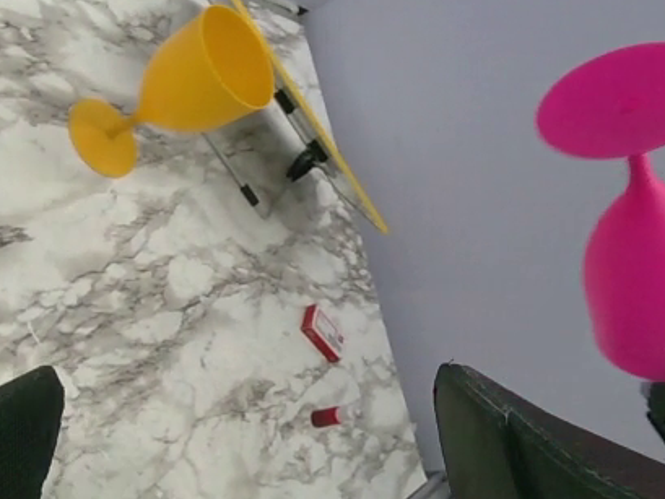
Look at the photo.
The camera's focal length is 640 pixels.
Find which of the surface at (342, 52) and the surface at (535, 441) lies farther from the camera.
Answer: The surface at (342, 52)
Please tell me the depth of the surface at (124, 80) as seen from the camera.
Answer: 62.2 centimeters
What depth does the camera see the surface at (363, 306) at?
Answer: 90.4 centimeters
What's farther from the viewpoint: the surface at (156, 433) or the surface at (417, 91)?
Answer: The surface at (417, 91)
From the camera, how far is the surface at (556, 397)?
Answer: 87.1 centimeters
